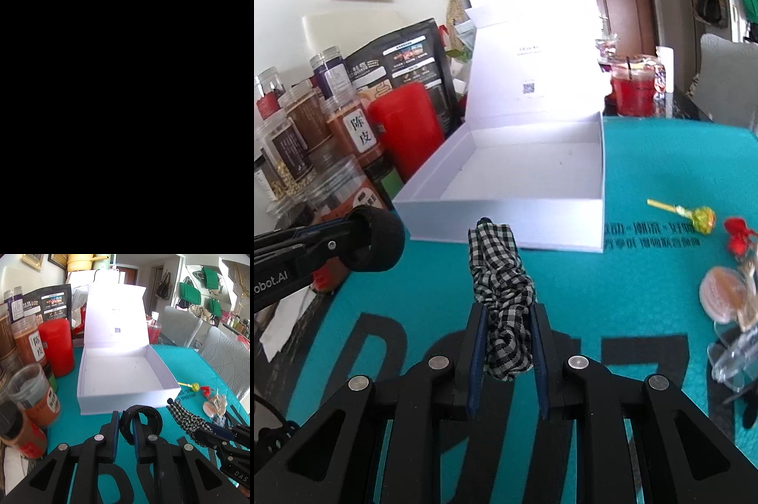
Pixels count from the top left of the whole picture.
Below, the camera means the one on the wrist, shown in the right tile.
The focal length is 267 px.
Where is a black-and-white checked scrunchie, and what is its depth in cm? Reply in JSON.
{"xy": [499, 275], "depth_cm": 13.2}
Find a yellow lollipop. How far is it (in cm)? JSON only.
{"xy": [698, 216], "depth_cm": 21.3}
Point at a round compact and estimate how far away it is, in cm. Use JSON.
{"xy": [720, 294], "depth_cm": 15.9}
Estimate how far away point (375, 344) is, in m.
0.218
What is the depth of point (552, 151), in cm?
38.1
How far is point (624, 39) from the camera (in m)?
2.647
